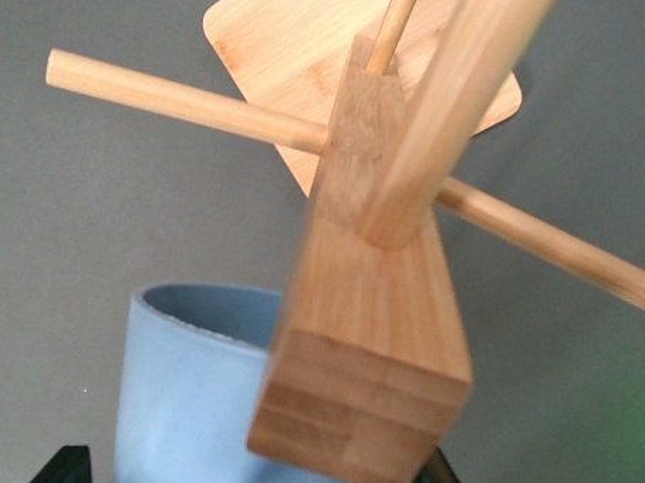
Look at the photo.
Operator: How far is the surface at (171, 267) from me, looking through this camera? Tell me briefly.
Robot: The camera is 46.3 centimetres from the surface at (171, 267).
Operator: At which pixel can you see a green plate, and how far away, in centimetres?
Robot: I don't see any green plate in this image.
